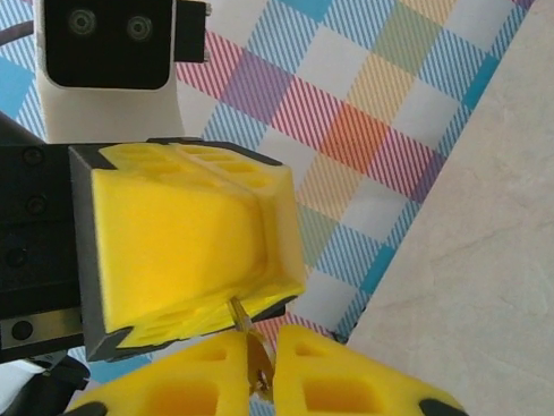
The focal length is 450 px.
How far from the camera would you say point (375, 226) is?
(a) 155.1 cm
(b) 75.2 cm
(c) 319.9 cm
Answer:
(b)
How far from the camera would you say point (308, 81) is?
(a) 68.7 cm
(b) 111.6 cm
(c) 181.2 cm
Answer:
(a)
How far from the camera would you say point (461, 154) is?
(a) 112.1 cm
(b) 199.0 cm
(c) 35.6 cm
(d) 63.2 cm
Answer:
(d)
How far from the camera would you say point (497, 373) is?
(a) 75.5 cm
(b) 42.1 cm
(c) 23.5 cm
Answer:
(b)
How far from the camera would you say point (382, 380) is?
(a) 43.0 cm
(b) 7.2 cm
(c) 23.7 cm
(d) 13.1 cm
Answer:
(b)
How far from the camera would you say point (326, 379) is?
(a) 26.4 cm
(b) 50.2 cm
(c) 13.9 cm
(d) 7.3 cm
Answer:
(d)
